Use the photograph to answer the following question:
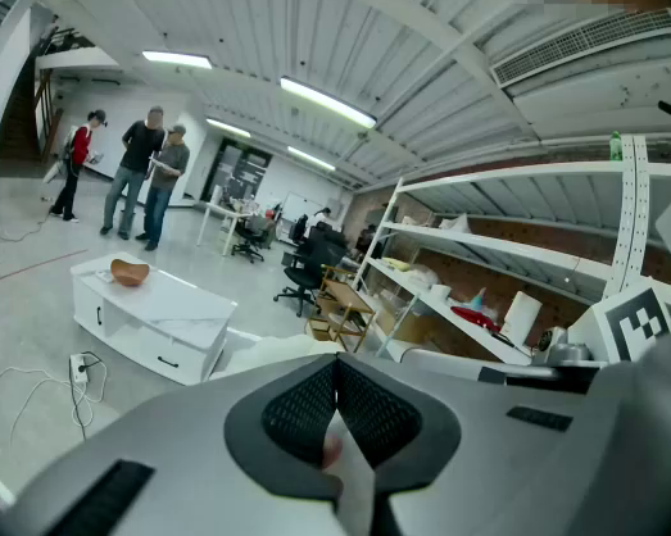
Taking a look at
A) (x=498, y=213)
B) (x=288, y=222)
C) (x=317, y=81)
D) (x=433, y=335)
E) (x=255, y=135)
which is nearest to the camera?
(x=498, y=213)

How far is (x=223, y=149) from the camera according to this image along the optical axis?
4884 millimetres

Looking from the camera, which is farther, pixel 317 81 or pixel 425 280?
pixel 317 81

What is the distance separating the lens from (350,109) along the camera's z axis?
1.80 meters

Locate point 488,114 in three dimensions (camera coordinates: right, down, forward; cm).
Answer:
(160.0, -157.5, 136.2)

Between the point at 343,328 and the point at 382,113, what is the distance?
2.48 metres

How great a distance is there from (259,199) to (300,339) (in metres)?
5.12

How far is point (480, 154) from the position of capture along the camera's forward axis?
163.7 centimetres

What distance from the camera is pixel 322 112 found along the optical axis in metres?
2.50

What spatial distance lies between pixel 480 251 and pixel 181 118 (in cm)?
572.9

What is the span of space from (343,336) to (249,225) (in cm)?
281.8

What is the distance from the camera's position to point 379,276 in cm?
302.6

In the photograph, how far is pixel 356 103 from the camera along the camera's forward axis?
2166 mm

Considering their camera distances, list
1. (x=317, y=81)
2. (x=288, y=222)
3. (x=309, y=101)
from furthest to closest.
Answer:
1. (x=288, y=222)
2. (x=309, y=101)
3. (x=317, y=81)

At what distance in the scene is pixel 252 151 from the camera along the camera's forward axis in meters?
4.98

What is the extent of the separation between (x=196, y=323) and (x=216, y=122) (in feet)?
16.17

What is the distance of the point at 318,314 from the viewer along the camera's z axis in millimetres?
2626

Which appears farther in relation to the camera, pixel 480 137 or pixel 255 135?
pixel 255 135

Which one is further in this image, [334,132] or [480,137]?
[334,132]

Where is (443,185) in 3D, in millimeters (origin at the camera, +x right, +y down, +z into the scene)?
(862, -653, 1354)

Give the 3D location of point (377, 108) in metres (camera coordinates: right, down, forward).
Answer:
(0.572, -2.143, 2.109)

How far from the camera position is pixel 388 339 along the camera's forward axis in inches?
48.38

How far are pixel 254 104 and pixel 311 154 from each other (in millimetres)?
1669
